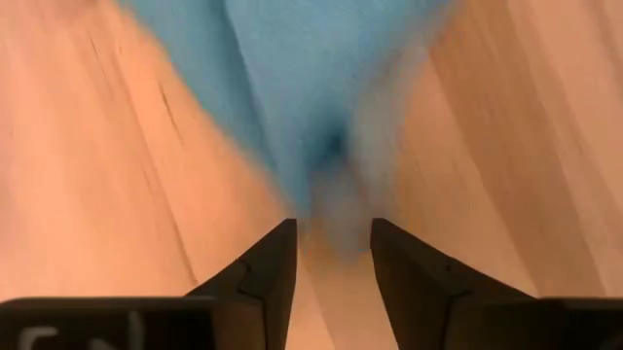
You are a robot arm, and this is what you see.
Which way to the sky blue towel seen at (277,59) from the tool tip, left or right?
left
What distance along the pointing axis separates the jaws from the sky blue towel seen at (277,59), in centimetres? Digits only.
2.3
